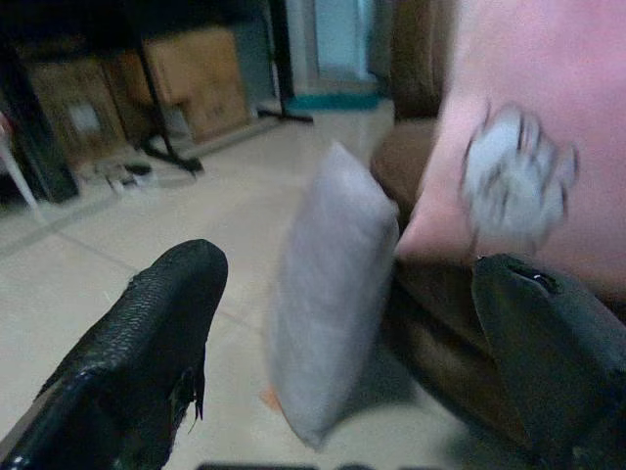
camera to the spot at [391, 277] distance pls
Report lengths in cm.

Close to 51.5 centimeters.

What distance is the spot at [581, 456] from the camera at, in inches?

The camera is 2.7 inches from the spot at [581, 456].

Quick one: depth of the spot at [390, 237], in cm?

Depth: 47.5 centimeters.

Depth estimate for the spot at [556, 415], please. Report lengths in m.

Its depth is about 0.071 meters.

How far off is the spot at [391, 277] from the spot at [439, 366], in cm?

About 18.6 centimeters.

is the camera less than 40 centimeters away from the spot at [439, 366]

Nope.

